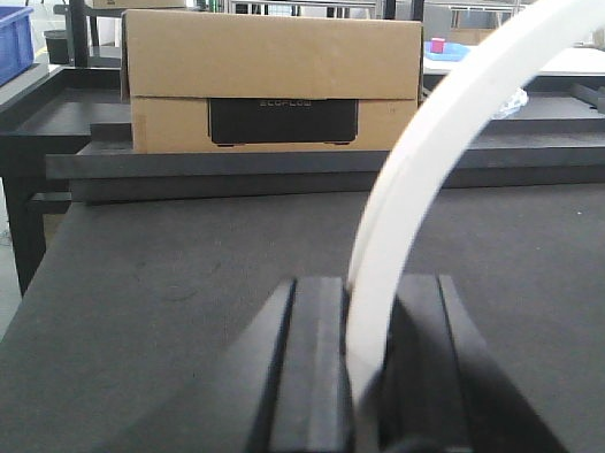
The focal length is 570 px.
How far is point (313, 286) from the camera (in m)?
0.10
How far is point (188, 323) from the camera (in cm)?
62.5
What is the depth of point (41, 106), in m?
1.40
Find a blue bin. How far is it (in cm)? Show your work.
Position in the image: (16, 45)
Edge pixels: (17, 7), (17, 75)
Apparent size = 75 - 7 = 68 px
Physical size ≈ 17.6 cm
Depth = focal length * physical size / apparent size = 570 * 17.6 / 68 = 147.5 cm
